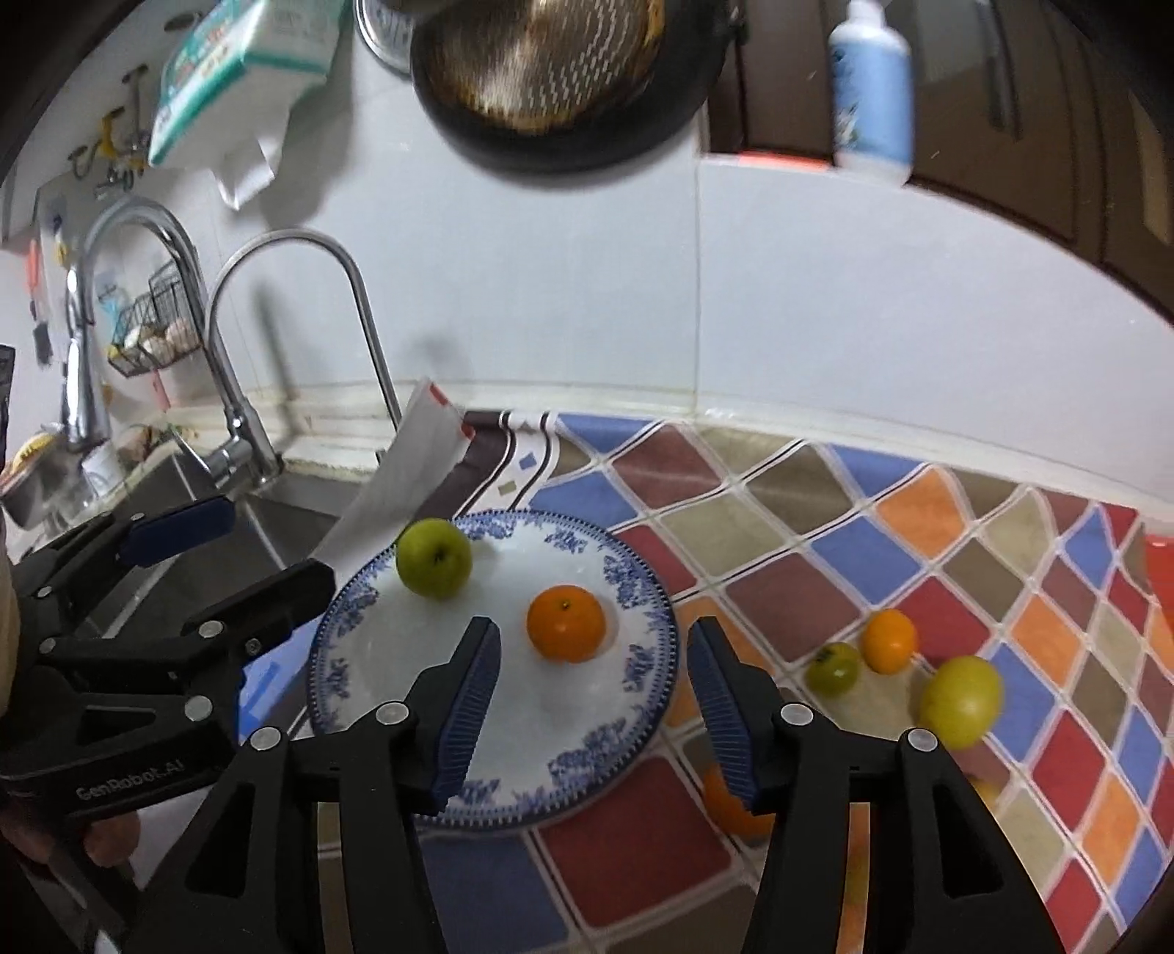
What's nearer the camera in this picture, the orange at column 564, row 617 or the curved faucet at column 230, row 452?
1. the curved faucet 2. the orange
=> 2
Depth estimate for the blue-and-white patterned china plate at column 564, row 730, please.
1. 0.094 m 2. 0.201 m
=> 2
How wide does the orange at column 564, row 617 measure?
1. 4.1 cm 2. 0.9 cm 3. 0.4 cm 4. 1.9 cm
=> 1
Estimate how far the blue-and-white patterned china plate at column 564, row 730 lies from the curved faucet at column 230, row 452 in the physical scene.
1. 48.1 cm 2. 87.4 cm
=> 1
